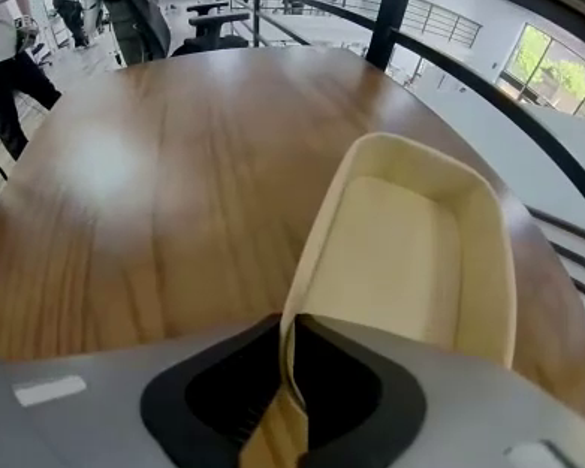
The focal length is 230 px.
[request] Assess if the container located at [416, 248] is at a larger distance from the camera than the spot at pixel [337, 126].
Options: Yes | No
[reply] No
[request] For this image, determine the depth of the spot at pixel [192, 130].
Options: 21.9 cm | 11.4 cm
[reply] 21.9 cm
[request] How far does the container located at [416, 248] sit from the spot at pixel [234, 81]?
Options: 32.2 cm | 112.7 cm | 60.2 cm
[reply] 32.2 cm
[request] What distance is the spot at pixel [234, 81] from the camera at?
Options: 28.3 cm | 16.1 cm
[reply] 28.3 cm
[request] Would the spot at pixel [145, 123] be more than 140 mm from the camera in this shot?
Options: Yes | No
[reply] Yes
